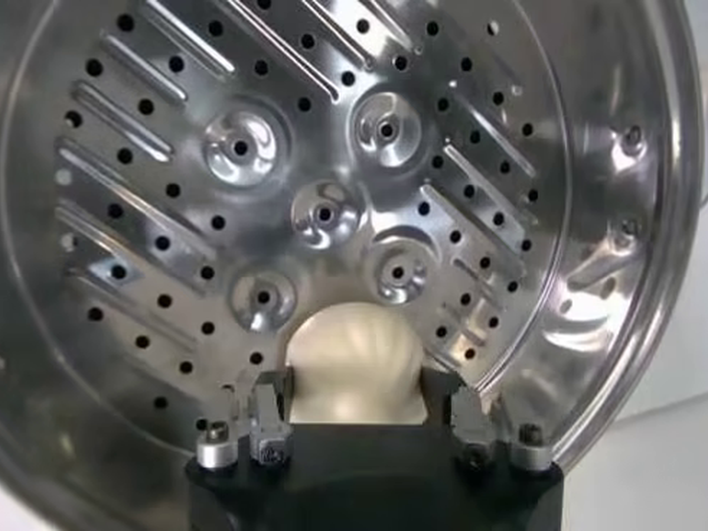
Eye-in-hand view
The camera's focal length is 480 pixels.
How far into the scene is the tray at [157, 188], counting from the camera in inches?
8.4

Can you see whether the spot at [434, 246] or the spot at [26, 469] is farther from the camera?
spot at [434, 246]

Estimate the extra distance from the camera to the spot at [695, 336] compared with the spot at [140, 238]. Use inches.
12.5

